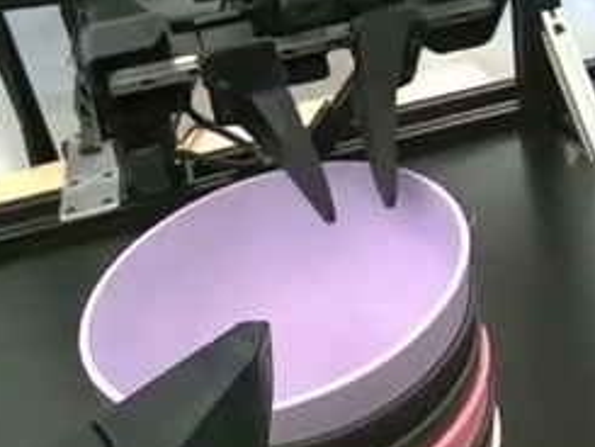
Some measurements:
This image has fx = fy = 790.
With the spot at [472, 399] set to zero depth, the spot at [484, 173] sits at 37.0 centimetres.
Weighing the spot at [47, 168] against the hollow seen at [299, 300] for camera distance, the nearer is the hollow seen at [299, 300].
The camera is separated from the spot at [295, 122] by 31.6 centimetres.
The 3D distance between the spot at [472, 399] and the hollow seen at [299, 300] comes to 10.1 centimetres.
